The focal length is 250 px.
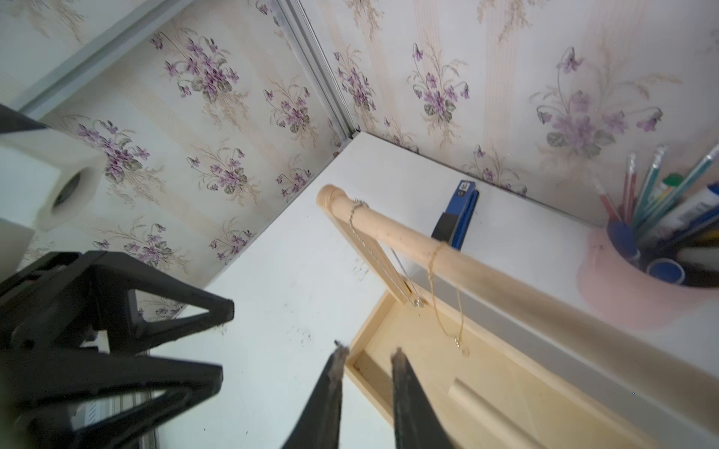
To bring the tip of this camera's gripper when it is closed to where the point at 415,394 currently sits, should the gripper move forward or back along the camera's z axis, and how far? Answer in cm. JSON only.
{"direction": "back", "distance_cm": 2.3}

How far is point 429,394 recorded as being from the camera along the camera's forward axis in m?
0.324

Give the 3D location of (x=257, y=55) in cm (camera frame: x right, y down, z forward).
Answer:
(-22.5, -33.4, 54.1)

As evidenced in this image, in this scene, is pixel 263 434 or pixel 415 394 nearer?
pixel 415 394

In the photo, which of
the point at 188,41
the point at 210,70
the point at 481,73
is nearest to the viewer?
the point at 481,73

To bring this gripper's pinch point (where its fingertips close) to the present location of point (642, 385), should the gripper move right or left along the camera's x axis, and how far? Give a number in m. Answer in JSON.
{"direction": "right", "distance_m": 0.110}

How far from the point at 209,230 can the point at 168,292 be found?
1.763 feet

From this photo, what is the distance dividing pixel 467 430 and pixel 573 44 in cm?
41.0

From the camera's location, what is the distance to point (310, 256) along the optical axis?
524 mm

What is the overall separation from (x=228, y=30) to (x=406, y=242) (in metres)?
0.569

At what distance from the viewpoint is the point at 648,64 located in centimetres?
23.0

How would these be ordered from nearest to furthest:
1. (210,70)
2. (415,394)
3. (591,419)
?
(415,394), (591,419), (210,70)

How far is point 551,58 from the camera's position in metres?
0.281

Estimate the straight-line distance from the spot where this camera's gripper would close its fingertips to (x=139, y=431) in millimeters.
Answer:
114

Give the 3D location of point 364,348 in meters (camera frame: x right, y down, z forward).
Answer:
(0.004, 0.179, 0.385)

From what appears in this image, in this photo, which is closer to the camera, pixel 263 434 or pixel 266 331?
pixel 263 434

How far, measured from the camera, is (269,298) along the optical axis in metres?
0.509

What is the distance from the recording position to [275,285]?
52.0 centimetres

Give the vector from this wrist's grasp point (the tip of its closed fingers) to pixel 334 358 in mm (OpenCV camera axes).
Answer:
(-11, -4, -2)

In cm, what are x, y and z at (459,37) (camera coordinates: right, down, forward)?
(13.2, -23.2, 34.0)

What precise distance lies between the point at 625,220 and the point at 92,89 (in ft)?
2.487

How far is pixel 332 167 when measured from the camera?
65.1 centimetres

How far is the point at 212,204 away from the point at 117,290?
0.510m

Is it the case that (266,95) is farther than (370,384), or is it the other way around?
(266,95)

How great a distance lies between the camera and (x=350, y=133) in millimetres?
736

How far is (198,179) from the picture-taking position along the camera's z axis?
57.1cm

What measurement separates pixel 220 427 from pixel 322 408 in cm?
48.3
